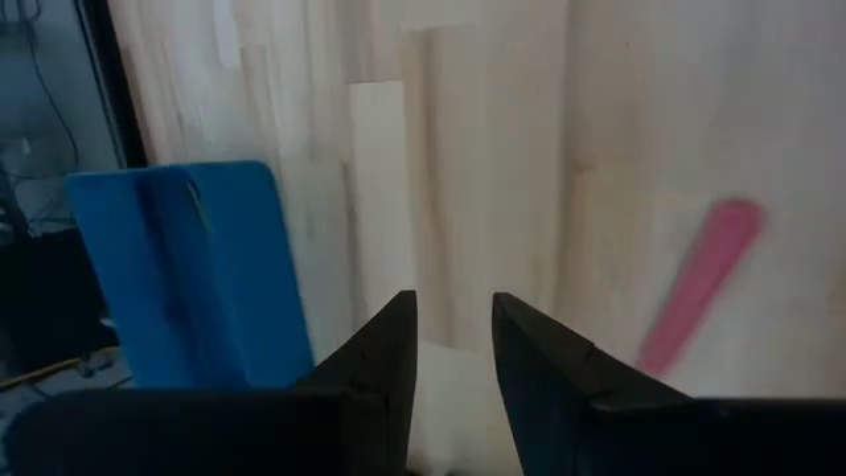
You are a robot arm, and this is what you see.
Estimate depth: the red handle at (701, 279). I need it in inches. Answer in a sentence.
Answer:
The distance from the camera to the red handle at (701, 279) is 8.1 in.
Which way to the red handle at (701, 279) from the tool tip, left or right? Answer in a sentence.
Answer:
For alignment with the red handle at (701, 279), the direction of travel is right.
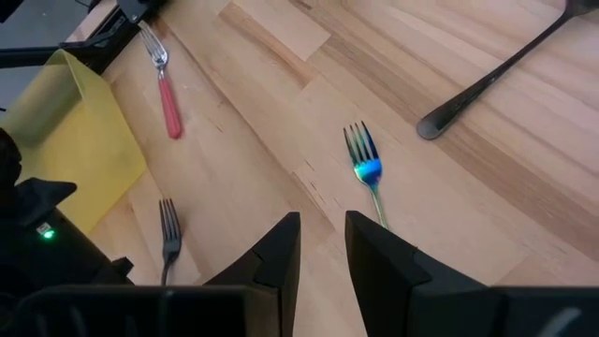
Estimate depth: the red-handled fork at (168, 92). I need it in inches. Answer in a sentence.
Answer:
The distance from the camera to the red-handled fork at (168, 92) is 16.3 in.
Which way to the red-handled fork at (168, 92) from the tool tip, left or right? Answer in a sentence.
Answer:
For alignment with the red-handled fork at (168, 92), the direction of travel is left.
